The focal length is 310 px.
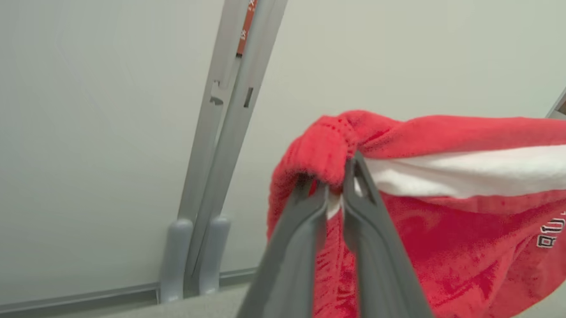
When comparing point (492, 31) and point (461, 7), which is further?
point (492, 31)

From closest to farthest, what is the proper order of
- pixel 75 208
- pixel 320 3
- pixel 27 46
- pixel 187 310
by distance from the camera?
pixel 187 310 < pixel 27 46 < pixel 320 3 < pixel 75 208

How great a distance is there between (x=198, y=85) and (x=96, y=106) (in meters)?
0.126

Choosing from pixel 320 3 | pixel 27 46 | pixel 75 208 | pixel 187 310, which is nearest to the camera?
pixel 187 310

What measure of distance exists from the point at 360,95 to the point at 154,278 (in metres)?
0.511

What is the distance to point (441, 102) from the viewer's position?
24.92 inches

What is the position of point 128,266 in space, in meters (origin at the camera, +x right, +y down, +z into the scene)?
(-0.264, 0.184, 0.579)

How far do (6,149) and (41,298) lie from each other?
0.280 metres

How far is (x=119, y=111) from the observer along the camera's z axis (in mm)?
432

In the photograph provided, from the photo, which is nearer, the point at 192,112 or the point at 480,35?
the point at 192,112

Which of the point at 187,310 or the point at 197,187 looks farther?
the point at 197,187

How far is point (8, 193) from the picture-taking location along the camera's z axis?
0.444 metres

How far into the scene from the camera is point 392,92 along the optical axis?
572 mm

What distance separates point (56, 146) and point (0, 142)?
2.20 inches

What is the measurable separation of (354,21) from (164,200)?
1.373 ft

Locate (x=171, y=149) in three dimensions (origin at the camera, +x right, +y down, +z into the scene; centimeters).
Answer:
(-16.4, -1.5, 48.6)

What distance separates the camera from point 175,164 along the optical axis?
1.647ft

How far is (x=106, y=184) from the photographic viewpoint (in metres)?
0.483

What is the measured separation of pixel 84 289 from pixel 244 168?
13.28 inches

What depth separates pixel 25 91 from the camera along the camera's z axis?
38.5cm

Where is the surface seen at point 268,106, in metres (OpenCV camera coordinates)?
(-0.021, -0.085, 0.502)

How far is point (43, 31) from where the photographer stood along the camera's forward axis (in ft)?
1.177

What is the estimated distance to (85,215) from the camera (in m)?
0.498
